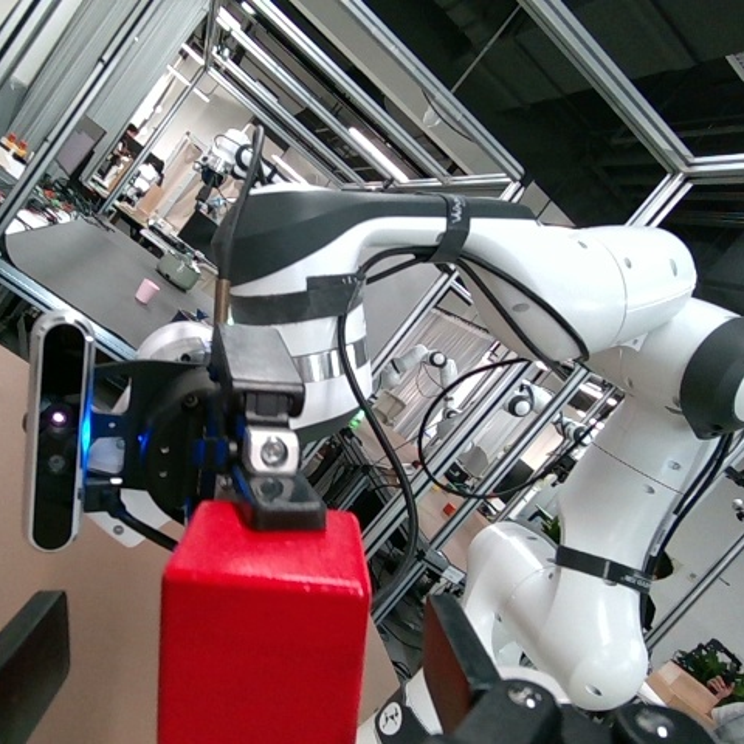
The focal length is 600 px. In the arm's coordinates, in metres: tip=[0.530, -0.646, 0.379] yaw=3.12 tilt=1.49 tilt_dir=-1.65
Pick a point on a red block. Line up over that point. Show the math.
Red block: pixel (262, 608)
Spot straight below the gripper: (249, 605)
Gap right in the picture ~ -0.004 m
Gap up in the picture ~ -0.020 m
Picture right, in the arm's axes = (cos(yaw), sin(yaw)) = (cos(3.12), sin(3.12)) = (-1.000, 0.022)
Picture up, in the arm's axes = (-sin(yaw), cos(yaw)) = (-0.022, -1.000)
Move = gap right * picture right + gap up * picture up = -0.004 * (-1.000, 0.022) + (-0.020) * (-0.022, -1.000) = (0.004, 0.020) m
Target = tip + move = (0.530, -0.646) + (0.004, 0.020) = (0.534, -0.626) m
Length of the move = sqrt(0.004**2 + 0.020**2) = 0.02040 m
Lined up before moving (within 0.02 m)? 0.02040 >= 0.02, so no
